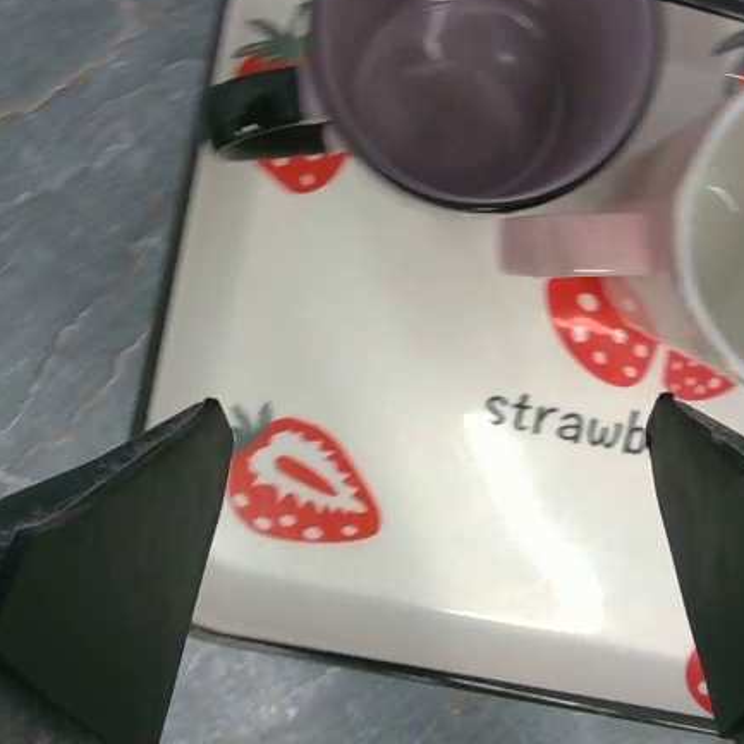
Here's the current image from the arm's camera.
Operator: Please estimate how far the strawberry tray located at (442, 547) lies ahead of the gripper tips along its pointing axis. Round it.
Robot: Approx. 0.04 m.
